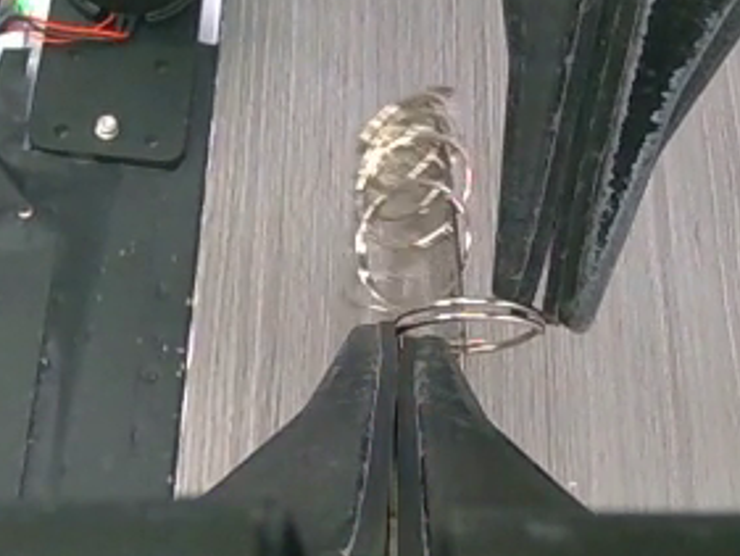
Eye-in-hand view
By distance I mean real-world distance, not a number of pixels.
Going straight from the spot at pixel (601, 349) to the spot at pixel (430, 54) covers 172 mm.
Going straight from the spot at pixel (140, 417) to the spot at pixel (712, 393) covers 265 mm.
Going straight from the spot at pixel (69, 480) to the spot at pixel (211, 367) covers 74 mm.
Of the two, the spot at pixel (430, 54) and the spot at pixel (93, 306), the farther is the spot at pixel (430, 54).
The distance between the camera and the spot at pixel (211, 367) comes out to 455 mm.
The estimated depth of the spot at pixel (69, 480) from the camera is 429 mm.
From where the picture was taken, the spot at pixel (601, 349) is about 489 mm away.
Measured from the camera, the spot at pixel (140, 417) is 442 mm away.
